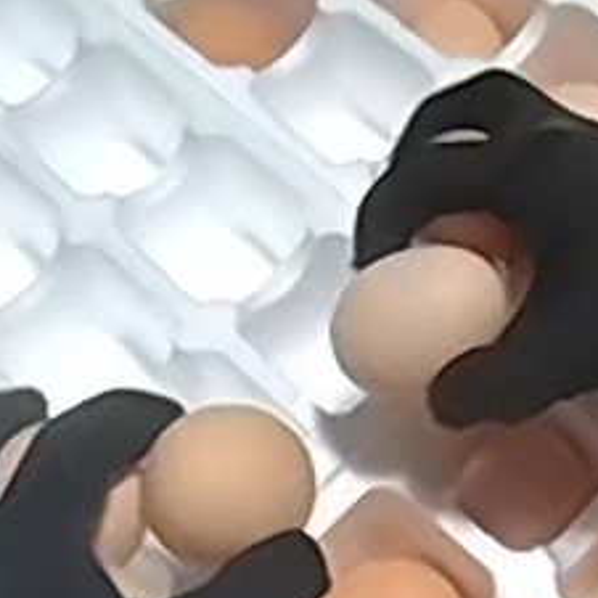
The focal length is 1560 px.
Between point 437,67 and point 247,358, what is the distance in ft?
0.448

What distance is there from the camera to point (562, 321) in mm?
405

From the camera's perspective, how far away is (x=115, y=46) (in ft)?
1.850

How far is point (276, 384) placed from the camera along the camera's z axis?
49.0 centimetres

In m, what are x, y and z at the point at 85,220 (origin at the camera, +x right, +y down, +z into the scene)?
(-0.070, -0.026, 0.521)

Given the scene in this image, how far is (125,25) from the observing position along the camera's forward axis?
0.565 metres

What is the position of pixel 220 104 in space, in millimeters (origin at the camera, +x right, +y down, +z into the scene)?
(-27, -67, 544)

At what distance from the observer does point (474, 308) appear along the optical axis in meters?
0.421

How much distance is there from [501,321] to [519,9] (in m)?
0.214

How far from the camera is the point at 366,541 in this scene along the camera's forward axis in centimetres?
49.4

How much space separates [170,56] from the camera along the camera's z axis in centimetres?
55.7

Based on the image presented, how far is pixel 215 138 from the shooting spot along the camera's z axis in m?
0.541

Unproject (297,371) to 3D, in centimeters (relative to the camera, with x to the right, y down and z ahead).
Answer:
(0.0, 2.3, 49.2)

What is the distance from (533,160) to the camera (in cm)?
41.2
